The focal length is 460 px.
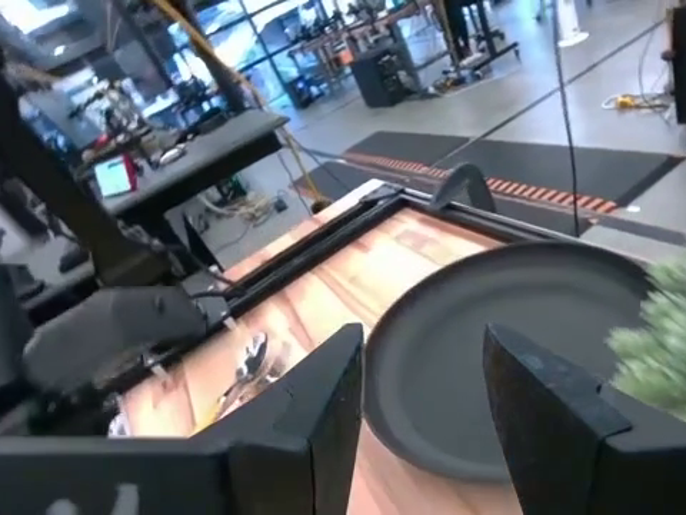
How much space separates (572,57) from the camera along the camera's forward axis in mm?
3429

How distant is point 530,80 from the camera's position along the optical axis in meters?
3.47

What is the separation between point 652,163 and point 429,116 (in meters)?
2.22

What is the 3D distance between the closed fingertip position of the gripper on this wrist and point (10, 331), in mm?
185

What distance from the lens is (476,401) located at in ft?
1.15

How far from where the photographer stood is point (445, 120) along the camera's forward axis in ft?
11.83

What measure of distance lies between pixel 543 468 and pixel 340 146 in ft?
14.10

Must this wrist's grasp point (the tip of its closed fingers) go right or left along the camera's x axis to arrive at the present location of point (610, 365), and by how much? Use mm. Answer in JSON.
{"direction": "right", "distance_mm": 176}

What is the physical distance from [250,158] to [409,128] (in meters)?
3.00

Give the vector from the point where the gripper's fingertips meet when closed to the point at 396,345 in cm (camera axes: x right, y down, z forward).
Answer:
(2.9, 6.1, 31.5)

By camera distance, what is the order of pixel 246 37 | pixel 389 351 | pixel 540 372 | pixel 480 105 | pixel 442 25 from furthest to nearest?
pixel 246 37 > pixel 442 25 > pixel 480 105 > pixel 389 351 > pixel 540 372

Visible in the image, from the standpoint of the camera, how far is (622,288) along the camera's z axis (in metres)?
0.36

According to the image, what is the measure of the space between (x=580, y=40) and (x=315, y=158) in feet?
8.07

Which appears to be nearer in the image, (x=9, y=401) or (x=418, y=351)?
(x=9, y=401)

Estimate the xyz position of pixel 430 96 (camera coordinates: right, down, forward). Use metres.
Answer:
(0.841, -1.522, 4.333)

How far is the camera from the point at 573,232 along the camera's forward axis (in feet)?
5.65

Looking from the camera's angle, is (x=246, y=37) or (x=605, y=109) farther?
(x=246, y=37)

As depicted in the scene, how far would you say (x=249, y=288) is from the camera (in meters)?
0.67

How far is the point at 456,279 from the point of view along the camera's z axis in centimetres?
45.3

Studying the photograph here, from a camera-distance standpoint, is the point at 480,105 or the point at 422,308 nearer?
the point at 422,308

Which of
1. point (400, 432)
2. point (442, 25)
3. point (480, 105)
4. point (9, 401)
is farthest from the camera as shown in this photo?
point (442, 25)

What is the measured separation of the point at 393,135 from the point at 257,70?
204.2 centimetres

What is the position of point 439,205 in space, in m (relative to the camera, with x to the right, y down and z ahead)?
(0.130, -0.069, 0.609)

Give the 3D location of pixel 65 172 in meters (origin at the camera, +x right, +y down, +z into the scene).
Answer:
(-0.277, -0.085, 0.491)

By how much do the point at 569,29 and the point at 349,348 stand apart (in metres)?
4.54

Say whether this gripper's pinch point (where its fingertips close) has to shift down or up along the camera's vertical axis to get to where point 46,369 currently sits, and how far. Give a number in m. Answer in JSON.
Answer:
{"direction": "down", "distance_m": 0.028}

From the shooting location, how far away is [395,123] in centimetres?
412.6
